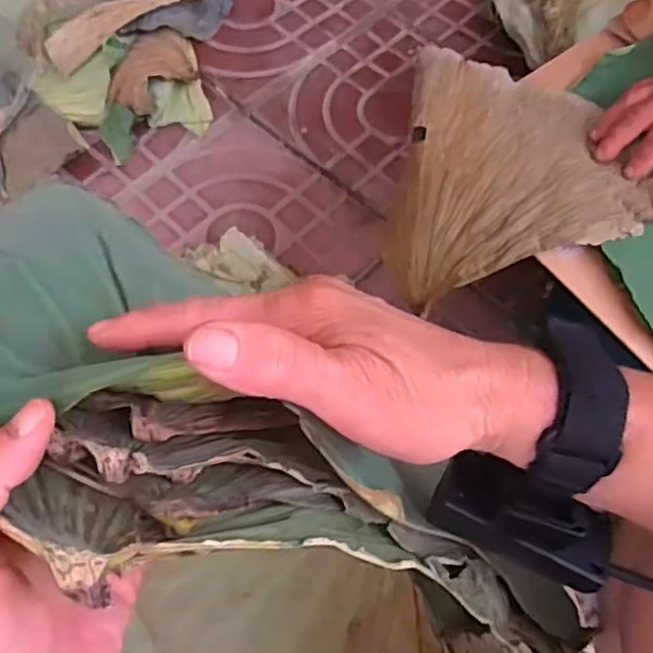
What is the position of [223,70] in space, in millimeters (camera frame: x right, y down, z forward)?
(-157, -392, 1027)

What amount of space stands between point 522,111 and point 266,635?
542 millimetres

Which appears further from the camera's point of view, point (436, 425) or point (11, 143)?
point (11, 143)

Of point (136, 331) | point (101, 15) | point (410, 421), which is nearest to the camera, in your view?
point (410, 421)

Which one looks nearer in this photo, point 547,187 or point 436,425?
point 436,425

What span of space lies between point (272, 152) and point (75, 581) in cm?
81.8

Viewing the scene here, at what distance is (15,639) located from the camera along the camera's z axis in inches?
8.42

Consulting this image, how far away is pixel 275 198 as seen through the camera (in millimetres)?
921

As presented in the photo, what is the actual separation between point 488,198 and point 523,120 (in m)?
0.101

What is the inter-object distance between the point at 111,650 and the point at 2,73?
0.900 metres

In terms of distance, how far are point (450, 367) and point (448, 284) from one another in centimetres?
36.2

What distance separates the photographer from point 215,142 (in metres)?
0.961

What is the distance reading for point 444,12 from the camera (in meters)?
1.112

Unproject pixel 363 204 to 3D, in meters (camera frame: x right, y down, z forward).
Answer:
(0.049, -0.165, 0.921)

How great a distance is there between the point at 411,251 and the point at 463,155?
10.9cm

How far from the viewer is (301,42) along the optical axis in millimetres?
1062

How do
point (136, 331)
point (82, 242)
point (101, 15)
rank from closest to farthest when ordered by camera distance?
point (136, 331) → point (82, 242) → point (101, 15)

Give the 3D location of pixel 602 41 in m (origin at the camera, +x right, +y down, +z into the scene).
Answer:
(0.289, -0.299, 0.717)

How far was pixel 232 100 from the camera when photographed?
1.000 m

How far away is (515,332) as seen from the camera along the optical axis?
2.789ft

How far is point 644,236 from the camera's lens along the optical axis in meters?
0.579

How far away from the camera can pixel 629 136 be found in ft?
1.974
